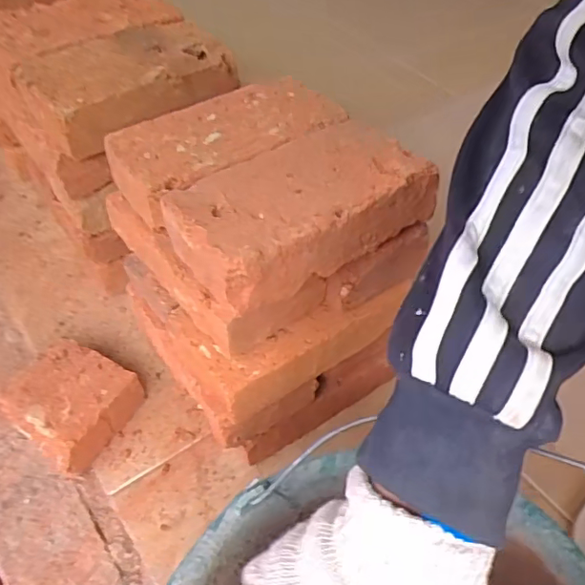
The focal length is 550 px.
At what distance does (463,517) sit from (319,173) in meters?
0.276

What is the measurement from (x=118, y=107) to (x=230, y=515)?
1.121 feet

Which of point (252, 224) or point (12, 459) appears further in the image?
point (12, 459)

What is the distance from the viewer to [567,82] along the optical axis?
0.203m

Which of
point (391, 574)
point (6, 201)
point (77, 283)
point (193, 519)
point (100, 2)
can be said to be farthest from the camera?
point (6, 201)

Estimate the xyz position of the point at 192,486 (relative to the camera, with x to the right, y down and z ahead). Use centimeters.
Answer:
(-9.4, 18.2, 51.2)

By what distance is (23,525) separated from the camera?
1.594 feet

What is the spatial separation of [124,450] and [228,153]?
0.989 ft

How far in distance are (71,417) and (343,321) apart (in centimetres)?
26.4

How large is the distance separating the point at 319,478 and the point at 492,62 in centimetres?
114.3

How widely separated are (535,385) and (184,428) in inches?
16.52

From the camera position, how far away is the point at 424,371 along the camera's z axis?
0.210 metres

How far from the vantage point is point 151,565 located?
18.40 inches

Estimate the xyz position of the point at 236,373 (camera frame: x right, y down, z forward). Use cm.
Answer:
(-4.3, 6.2, 41.7)

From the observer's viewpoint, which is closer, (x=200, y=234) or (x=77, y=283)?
(x=200, y=234)

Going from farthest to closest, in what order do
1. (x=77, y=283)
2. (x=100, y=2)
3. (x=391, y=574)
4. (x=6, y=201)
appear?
(x=6, y=201), (x=77, y=283), (x=100, y=2), (x=391, y=574)

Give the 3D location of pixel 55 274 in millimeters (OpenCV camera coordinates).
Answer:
(-281, -21, 666)

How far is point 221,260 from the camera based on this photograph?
1.159 feet

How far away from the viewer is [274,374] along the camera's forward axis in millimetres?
426

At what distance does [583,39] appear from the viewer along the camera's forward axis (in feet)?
0.641

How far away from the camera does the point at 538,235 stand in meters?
0.205

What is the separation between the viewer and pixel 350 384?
21.18 inches

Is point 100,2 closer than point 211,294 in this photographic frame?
No
